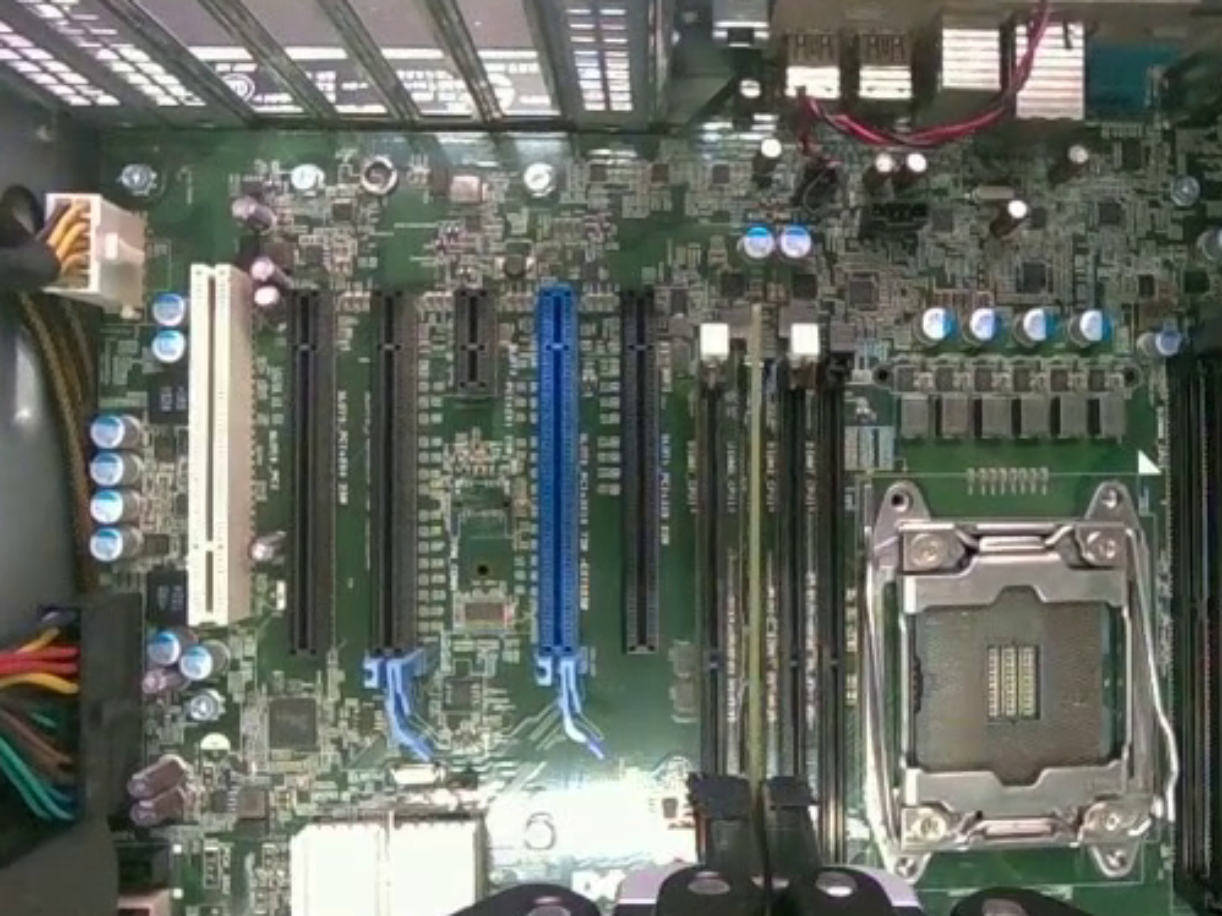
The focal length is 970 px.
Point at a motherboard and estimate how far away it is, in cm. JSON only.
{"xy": [564, 476], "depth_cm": 24.2}
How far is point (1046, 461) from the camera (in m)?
0.25
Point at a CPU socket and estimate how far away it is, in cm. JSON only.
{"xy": [1015, 731], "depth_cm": 24.8}
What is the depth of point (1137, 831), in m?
0.25
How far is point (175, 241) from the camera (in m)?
0.24
